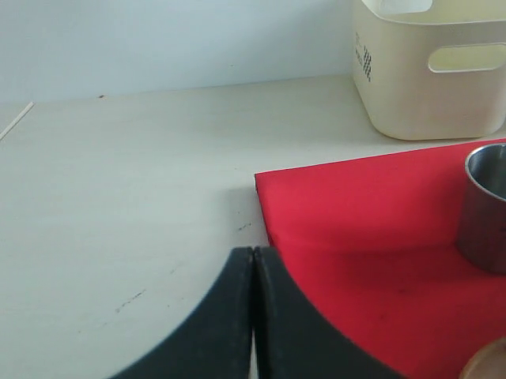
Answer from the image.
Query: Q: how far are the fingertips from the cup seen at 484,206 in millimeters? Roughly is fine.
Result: 224
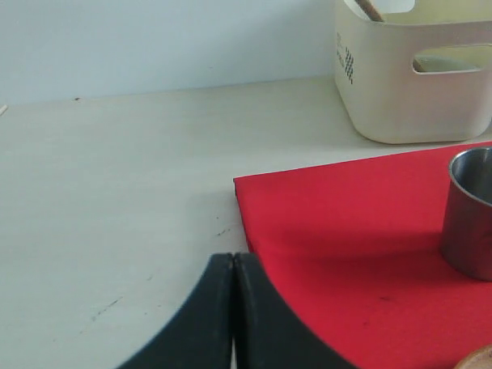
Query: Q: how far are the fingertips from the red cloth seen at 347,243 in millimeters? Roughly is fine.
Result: 241
